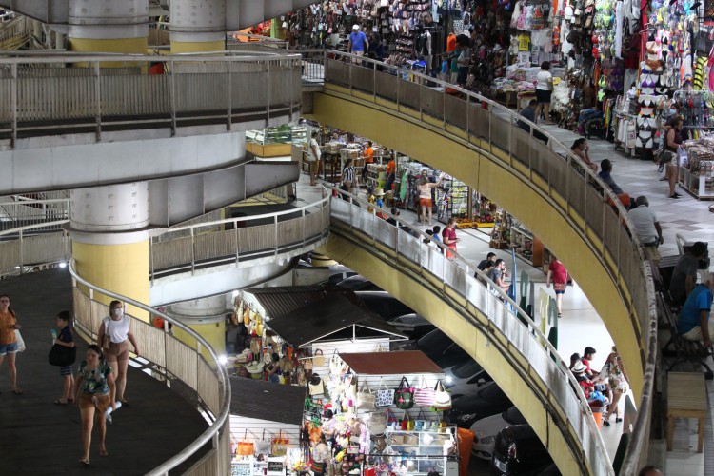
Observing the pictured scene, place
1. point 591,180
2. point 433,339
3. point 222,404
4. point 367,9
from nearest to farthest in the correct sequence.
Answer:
1. point 222,404
2. point 591,180
3. point 433,339
4. point 367,9

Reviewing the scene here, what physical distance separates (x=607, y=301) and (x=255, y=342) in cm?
1267

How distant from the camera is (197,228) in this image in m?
28.7

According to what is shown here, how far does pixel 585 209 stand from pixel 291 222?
10752 mm

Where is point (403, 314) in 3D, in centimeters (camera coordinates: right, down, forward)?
(120, 200, 3306)

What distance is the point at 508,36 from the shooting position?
35.7m

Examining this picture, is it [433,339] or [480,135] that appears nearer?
[480,135]

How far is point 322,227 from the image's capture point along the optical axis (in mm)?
29547

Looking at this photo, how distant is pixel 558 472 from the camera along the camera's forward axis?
22.7 meters

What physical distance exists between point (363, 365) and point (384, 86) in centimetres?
804

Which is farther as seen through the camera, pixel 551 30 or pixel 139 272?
pixel 551 30

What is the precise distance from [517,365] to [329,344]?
16.7 ft

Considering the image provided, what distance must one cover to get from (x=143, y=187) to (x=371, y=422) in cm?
643

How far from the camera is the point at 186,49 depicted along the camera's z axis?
87.0 ft

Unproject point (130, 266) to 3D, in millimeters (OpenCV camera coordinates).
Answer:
(-3558, 442, 19953)

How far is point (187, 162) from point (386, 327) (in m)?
8.01

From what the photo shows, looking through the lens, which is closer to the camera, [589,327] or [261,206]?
[589,327]

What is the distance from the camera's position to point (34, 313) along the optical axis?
1847 cm

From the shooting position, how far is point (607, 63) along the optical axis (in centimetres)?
2836

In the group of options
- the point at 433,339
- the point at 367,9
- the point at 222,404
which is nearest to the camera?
the point at 222,404

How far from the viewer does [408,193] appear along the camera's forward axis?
3641cm

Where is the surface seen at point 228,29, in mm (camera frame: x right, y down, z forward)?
(-2742, -4442, 26953)

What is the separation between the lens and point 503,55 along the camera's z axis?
1375 inches
